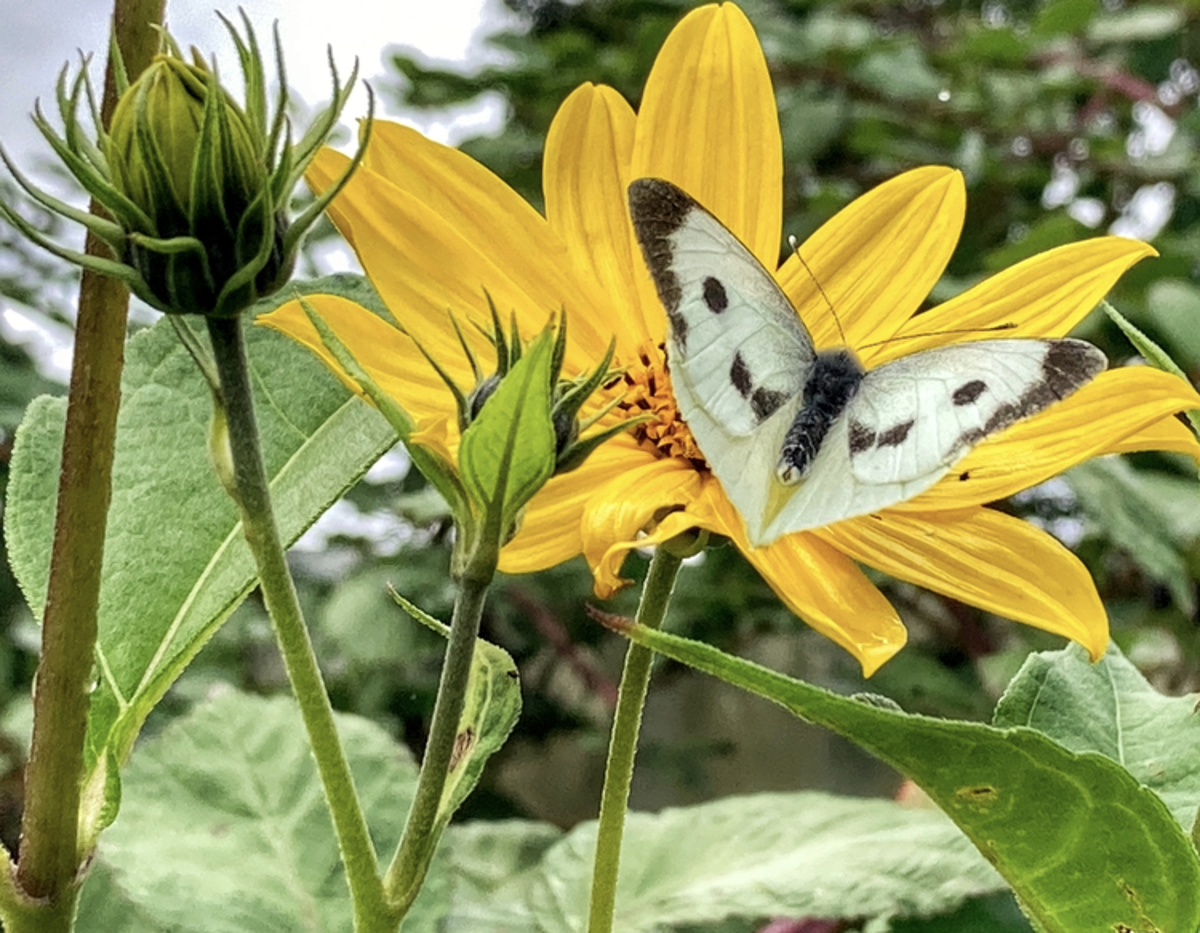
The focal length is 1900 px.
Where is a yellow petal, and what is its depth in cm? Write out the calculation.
Pixel: (461, 266)
Endpoints: (308, 176), (608, 340)
Span in the image = √((608 − 308)² + (340 − 176)²) = 342 px
True span ≈ 4.0 cm
Depth = focal length × true span / span in the image = 1900 × 4.0 / 342 = 22.2 cm
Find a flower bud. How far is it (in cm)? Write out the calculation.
Pixel: (194, 192)
Endpoints: (156, 58), (229, 314)
Span in the image = √((229 − 156)² + (314 − 58)²) = 266 px
True span ≈ 2.4 cm
Depth = focal length × true span / span in the image = 1900 × 2.4 / 266 = 17.1 cm
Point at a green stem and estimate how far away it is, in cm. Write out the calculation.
Pixel: (442, 732)
Endpoints: (400, 914), (484, 546)
Span in the image = √((484 − 400)² + (914 − 546)²) = 377 px
True span ≈ 3.5 cm
Depth = focal length × true span / span in the image = 1900 × 3.5 / 377 = 17.6 cm
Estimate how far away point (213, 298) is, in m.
0.172
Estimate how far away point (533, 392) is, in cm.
16.7
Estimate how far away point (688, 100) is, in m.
0.229
